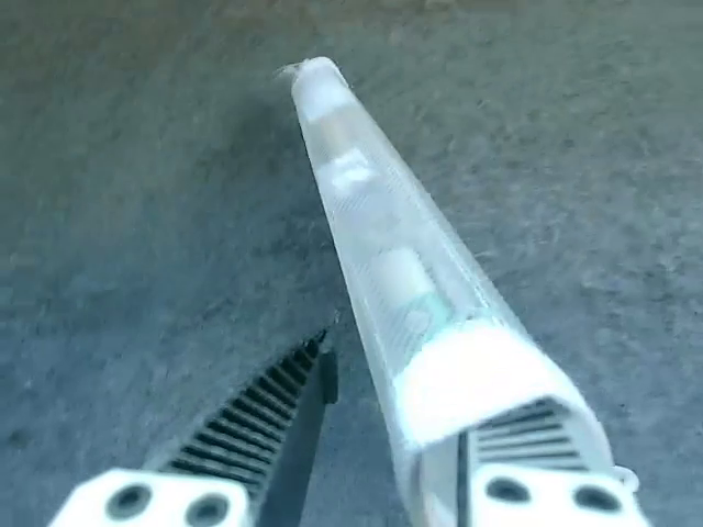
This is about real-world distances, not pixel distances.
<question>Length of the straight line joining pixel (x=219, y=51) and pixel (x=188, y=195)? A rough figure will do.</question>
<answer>5 inches.</answer>
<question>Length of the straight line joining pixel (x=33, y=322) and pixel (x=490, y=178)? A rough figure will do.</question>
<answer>12 inches.</answer>
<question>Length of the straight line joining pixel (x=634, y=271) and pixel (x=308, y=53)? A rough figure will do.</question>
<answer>10 inches.</answer>
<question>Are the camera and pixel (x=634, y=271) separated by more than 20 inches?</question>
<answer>No.</answer>
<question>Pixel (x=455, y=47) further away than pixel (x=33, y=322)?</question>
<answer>Yes.</answer>
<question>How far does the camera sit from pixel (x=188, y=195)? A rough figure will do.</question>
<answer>13 inches.</answer>
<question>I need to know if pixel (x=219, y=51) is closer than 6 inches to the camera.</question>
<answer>No.</answer>
